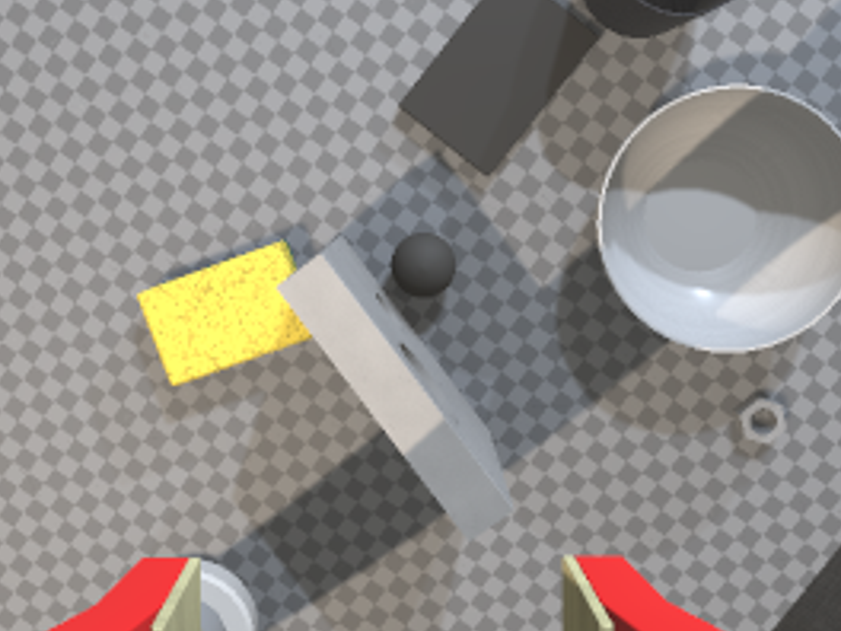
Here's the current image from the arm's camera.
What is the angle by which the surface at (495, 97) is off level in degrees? 0 degrees
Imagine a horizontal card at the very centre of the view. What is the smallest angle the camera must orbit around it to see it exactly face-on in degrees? 9 degrees
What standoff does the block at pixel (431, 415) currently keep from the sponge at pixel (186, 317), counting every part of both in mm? 7 millimeters
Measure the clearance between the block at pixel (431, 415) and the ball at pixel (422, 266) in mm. 11 millimeters
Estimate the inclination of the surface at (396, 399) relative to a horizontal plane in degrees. 0 degrees
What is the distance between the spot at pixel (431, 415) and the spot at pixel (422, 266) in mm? 119 millimeters
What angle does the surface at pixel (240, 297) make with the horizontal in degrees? 0 degrees
